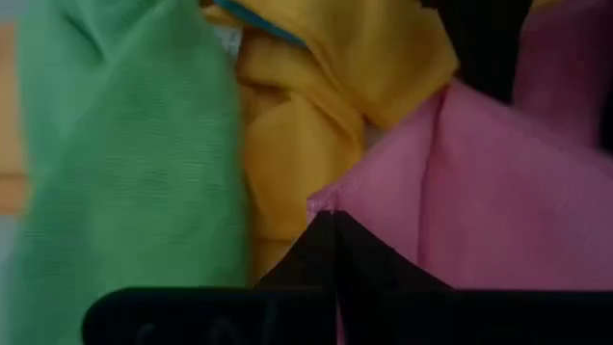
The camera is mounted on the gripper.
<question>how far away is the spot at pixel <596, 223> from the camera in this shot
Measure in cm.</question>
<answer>10.0 centimeters</answer>
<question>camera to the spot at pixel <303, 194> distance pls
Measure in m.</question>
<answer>0.139 meters</answer>
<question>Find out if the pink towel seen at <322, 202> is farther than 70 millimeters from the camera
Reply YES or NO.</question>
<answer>YES</answer>
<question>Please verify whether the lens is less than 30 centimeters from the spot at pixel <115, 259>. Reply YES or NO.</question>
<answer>YES</answer>
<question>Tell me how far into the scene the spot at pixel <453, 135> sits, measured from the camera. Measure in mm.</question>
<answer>117 millimeters</answer>
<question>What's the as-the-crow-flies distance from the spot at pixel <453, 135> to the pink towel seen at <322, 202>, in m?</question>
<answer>0.056 meters</answer>
